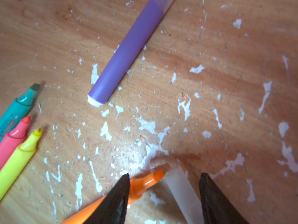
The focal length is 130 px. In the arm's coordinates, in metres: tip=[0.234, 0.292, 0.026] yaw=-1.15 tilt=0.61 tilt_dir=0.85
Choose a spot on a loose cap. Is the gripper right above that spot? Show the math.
Loose cap: at (180, 191)
Where the gripper would land: (167, 174)
Offset right in the image ≈ 0.011 m
Offset up in the image ≈ -0.012 m
Image right, in the arm's axes = (cos(yaw), sin(yaw)) = (cos(-1.15), sin(-1.15)) = (0.408, -0.913)
Image up, in the arm's axes = (-sin(yaw), cos(yaw)) = (0.913, 0.408)
Move = offset right × image right + offset up × image up = 0.011 × (0.408, -0.913) + (-0.012) × (0.913, 0.408) = (-0.006, -0.015) m
Target = tip + move = (0.234, 0.292) + (-0.006, -0.015) = (0.228, 0.277) m
Distance to move = √((-0.006)² + (-0.015)²) = 0.016 m
Lined up (within 0.02 m)? 0.016 < 0.02, so yes
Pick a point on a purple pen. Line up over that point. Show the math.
Purple pen: at (125, 52)
Where the gripper would land: (167, 174)
Offset right in the image ≈ -0.033 m
Offset up in the image ≈ 0.096 m
Image right, in the arm's axes = (cos(yaw), sin(yaw)) = (cos(-1.15), sin(-1.15)) = (0.408, -0.913)
Image up, in the arm's axes = (-sin(yaw), cos(yaw)) = (0.913, 0.408)
Move = offset right × image right + offset up × image up = -0.033 × (0.408, -0.913) + 0.096 × (0.913, 0.408) = (0.074, 0.069) m
Target = tip + move = (0.234, 0.292) + (0.074, 0.069) = (0.308, 0.361) m
Distance to move = √(0.074² + 0.069²) = 0.101 m
Lined up already (within 0.02 m)? 0.101 ≥ 0.02, so no
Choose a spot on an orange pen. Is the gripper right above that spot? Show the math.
Orange pen: at (143, 184)
Where the gripper would land: (167, 174)
Offset right in the image ≈ -0.016 m
Offset up in the image ≈ -0.005 m
Image right, in the arm's axes = (cos(yaw), sin(yaw)) = (cos(-1.15), sin(-1.15)) = (0.408, -0.913)
Image up, in the arm's axes = (-sin(yaw), cos(yaw)) = (0.913, 0.408)
Move = offset right × image right + offset up × image up = -0.016 × (0.408, -0.913) + (-0.005) × (0.913, 0.408) = (-0.011, 0.013) m
Target = tip + move = (0.234, 0.292) + (-0.011, 0.013) = (0.223, 0.305) m
Distance to move = √((-0.011)² + 0.013²) = 0.017 m
Lined up (within 0.02 m)? 0.017 < 0.02, so yes
